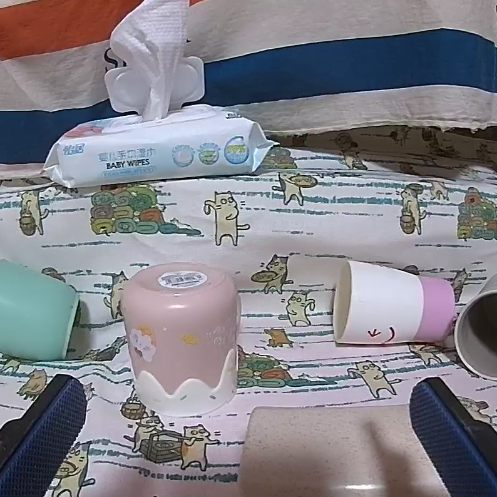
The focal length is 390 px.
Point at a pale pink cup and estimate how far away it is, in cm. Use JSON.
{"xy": [179, 310], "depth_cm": 24.0}
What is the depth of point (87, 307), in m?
0.386
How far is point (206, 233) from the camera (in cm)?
36.4
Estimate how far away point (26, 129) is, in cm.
35.8
